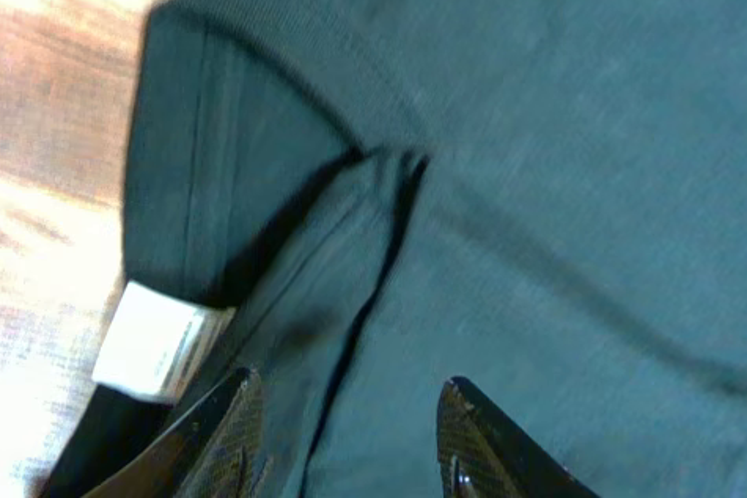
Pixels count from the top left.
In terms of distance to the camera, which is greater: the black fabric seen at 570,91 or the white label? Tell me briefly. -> The black fabric, I'd say.
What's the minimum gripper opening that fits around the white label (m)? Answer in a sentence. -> I'd say 0.028 m.
